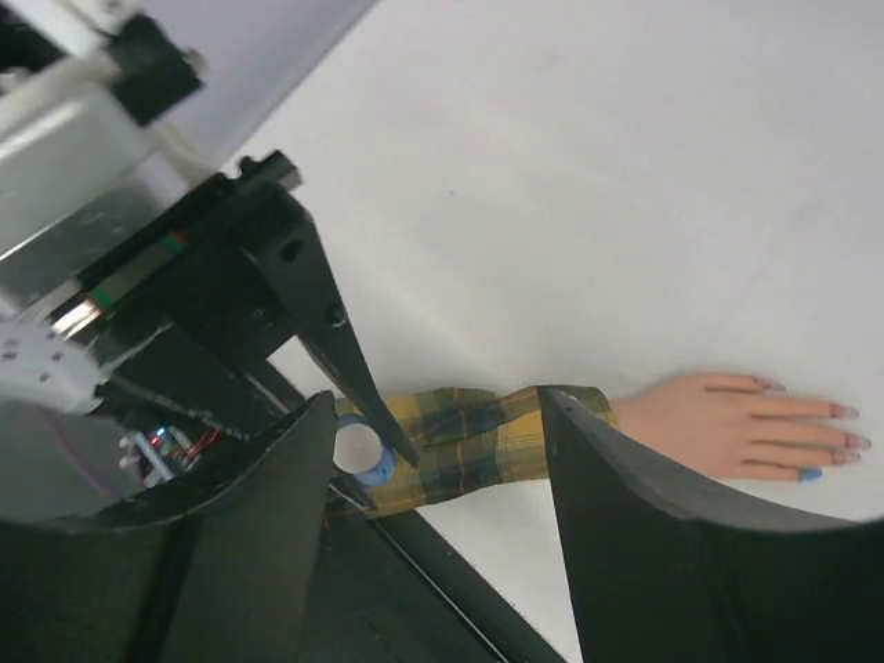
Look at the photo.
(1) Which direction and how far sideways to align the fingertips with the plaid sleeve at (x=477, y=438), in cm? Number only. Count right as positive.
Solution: +3.0
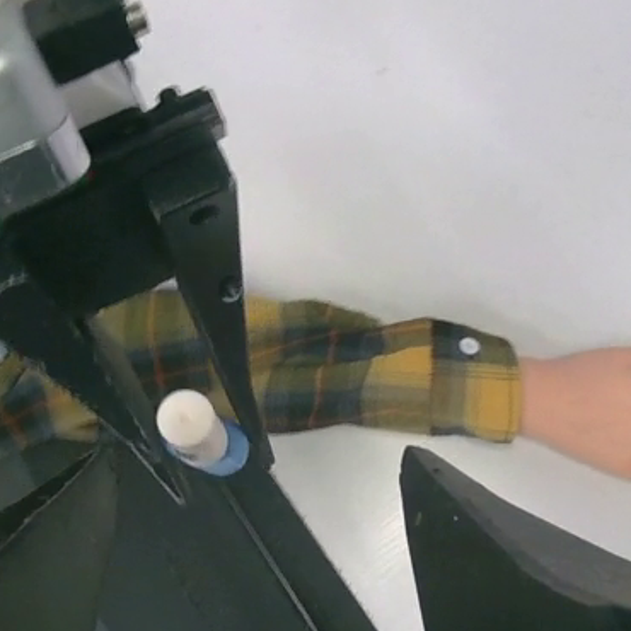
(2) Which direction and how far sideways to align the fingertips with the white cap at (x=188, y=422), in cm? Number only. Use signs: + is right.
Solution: -1.8
